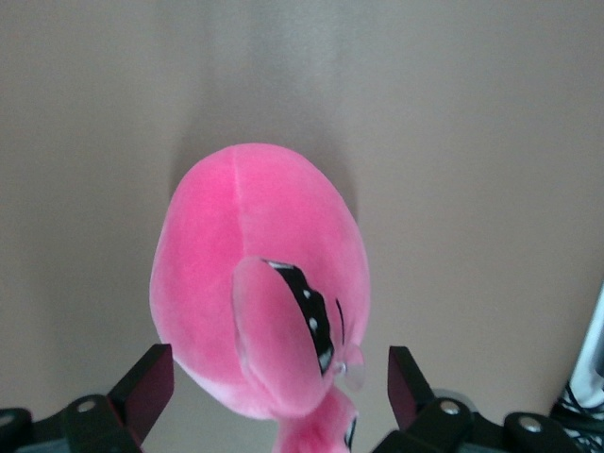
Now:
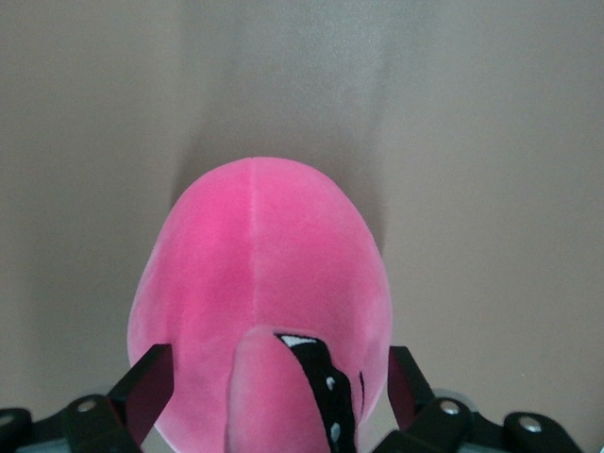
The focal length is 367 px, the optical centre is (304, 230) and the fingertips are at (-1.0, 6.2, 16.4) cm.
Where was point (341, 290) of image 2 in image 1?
[313, 235]
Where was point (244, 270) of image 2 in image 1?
[234, 228]
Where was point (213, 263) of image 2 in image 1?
[210, 227]
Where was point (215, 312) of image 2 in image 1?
[216, 261]
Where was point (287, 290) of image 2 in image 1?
[269, 238]
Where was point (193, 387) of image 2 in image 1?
[205, 321]
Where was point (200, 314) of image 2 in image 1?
[204, 265]
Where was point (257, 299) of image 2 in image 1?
[246, 247]
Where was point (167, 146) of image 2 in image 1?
[160, 146]
